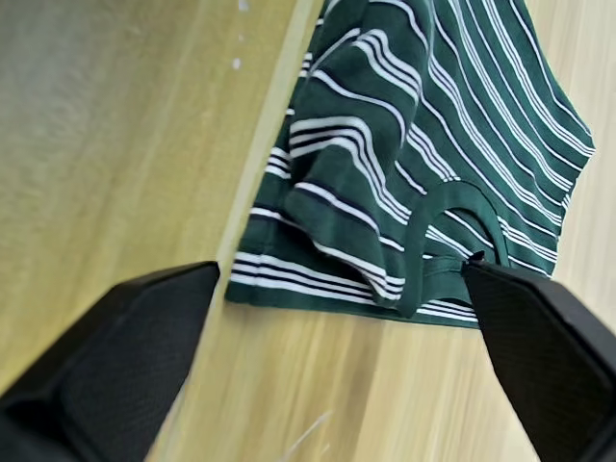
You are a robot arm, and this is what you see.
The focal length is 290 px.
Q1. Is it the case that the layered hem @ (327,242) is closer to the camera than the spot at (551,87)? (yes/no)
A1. yes

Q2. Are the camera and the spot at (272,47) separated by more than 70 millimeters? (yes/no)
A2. yes

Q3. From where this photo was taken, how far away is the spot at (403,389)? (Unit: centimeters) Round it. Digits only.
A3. 20

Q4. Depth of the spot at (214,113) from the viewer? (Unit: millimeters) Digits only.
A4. 113

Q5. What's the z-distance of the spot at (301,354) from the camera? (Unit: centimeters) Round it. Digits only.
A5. 15

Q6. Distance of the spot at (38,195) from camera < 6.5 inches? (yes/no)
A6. yes

